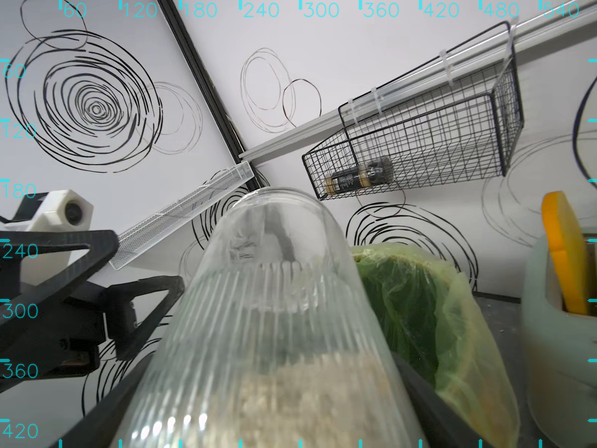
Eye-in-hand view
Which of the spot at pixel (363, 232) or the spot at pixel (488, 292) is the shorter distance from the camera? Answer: Pretty sure it's the spot at pixel (488, 292).
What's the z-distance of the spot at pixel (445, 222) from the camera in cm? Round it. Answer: The spot at pixel (445, 222) sits about 57 centimeters away.
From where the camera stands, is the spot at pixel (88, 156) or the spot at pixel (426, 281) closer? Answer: The spot at pixel (426, 281) is closer to the camera.
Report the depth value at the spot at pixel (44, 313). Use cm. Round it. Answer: I'd say 12 centimeters.
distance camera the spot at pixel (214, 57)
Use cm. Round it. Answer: 71 centimeters or so.
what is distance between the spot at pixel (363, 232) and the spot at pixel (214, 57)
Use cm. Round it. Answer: 64 centimeters
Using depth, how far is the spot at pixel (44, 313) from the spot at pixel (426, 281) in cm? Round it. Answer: About 32 centimeters, straight-line.
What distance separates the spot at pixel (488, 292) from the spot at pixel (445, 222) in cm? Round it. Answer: I'd say 16 centimeters.
